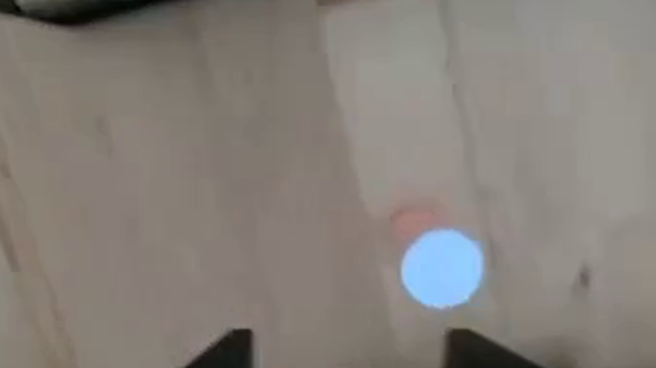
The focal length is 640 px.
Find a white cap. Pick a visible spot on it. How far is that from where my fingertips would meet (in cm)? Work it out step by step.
Where the fingertips would meet: at (357, 353), depth ≈ 10.9 cm
White cap: at (441, 267), depth ≈ 20.8 cm
Forward = object depth − fingertip depth = 20.8 − 10.9 = 9.9 cm
Right of the fingertips ≈ 3.7 cm
Down from the fingertips ≈ -1.1 cm
Total distance = √(forward² + right² + down²) = √(9.9² + 3.7² + (-1.1)²) = 10.6 cm
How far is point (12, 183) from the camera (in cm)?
27.2
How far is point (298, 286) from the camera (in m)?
0.276
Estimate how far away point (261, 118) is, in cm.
25.9
